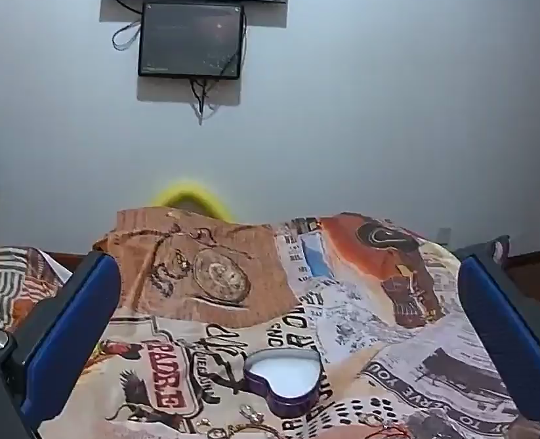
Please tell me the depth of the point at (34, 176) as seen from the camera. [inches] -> Somewhere near 59.5 inches.
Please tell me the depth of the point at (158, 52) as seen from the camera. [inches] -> Somewhere near 53.8 inches.
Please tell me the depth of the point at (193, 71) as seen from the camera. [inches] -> Somewhere near 55.9 inches.
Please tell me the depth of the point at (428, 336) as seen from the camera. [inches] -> Somewhere near 22.7 inches.
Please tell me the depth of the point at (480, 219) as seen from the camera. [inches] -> Somewhere near 79.3 inches.
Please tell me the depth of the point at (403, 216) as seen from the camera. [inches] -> Somewhere near 74.6 inches.
